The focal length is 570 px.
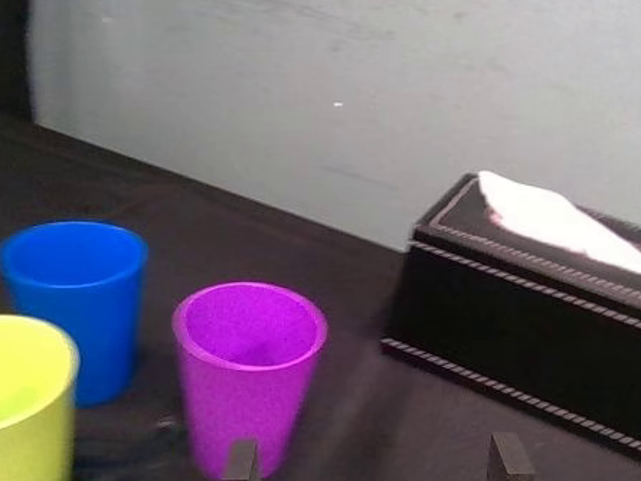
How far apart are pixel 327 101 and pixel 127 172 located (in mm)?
307

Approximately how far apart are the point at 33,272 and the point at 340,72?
544 mm

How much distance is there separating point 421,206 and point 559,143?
19.1 cm

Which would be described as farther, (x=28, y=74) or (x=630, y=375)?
(x=28, y=74)

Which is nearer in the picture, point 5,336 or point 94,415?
point 5,336

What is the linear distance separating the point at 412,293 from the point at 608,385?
0.402ft

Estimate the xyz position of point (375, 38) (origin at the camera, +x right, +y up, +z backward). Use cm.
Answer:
(6.8, 24.9, -71.5)

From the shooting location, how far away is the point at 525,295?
31.2cm

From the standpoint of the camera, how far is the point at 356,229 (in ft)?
2.706

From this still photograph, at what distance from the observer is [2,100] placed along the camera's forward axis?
34.23 inches

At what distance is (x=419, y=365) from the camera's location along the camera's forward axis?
1.195 ft

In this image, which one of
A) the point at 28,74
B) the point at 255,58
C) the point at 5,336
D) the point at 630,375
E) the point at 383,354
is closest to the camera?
the point at 5,336

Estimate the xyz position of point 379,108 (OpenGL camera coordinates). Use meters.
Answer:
(0.077, 0.169, -0.744)

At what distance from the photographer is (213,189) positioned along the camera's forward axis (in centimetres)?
56.5

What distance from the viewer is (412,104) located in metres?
0.722

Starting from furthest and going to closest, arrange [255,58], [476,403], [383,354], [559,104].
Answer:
[255,58] > [559,104] > [383,354] > [476,403]

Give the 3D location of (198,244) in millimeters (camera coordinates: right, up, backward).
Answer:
(-100, -3, -469)

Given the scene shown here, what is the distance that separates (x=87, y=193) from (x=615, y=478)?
1.534ft

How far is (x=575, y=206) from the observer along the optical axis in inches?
14.28

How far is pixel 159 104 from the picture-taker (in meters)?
0.910

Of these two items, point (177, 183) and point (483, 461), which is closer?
point (483, 461)

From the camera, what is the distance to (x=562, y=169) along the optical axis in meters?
0.663

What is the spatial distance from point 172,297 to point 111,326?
0.123 meters
